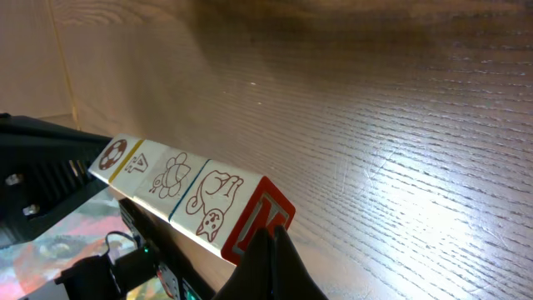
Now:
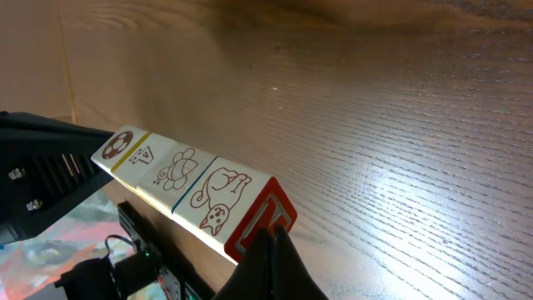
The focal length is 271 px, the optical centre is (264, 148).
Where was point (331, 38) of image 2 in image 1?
[305, 28]
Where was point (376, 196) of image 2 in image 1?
[357, 197]
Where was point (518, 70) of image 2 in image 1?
[502, 59]
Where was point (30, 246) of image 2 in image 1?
[41, 241]
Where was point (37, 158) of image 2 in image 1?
moved
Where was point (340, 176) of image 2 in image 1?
[321, 175]
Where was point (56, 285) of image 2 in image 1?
[56, 282]
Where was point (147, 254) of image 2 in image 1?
[146, 250]
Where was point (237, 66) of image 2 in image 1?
[216, 60]
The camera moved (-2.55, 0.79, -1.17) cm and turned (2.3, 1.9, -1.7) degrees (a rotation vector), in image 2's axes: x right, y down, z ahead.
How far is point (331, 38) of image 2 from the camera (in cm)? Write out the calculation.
Same point in image 1: (305, 28)
Lens distortion: small
Without the rotation = (305, 28) rotated by (-2.3, -1.9, 1.7) degrees = (299, 42)
Disparity in x = 299 - 331 = -32 px
Pixels from centre = 299 - 264 = 35 px
Depth = (focal length · move right - pixels from centre · move ahead) / disparity = (271 · (-2.55) - 35 · (-1.17)) / (-32) = (-691.05 - (-40.95)) / (-32) = -650.1 / (-32) = 20.3 cm
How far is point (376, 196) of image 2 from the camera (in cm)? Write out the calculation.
Same point in image 1: (357, 197)
Lens distortion: small
Without the rotation = (357, 197) rotated by (-2.3, -1.9, 1.7) degrees = (346, 210)
Disparity in x = 346 - 376 = -30 px
Pixels from centre = 346 - 264 = 82 px
Depth = (focal length · move right - pixels from centre · move ahead) / disparity = (271 · (-2.55) - 82 · (-1.17)) / (-30) = (-691.05 - (-95.94)) / (-30) = -595.11 / (-30) = 19.8 cm
